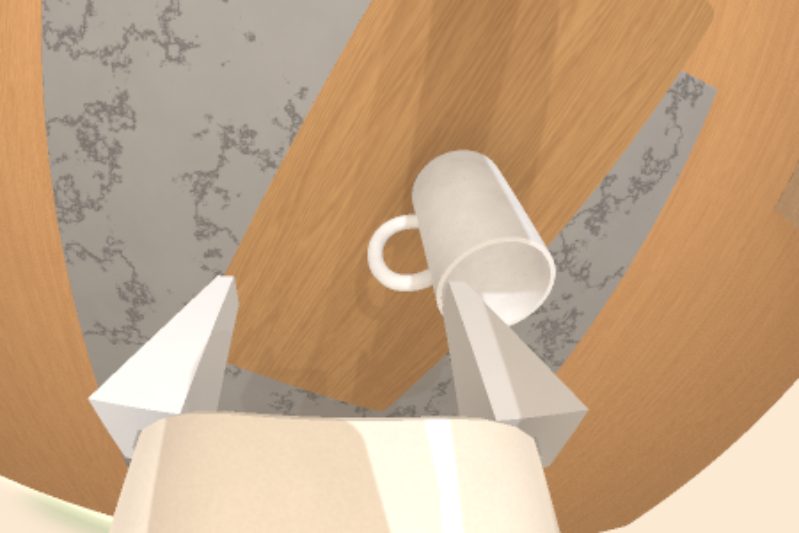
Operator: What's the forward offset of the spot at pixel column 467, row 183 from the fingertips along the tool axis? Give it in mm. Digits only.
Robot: 137
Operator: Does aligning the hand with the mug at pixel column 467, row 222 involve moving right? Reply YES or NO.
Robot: YES
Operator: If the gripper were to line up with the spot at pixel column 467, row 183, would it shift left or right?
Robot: right
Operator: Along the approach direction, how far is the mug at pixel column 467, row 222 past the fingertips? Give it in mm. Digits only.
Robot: 99
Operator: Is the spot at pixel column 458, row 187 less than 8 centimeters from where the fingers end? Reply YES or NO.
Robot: NO
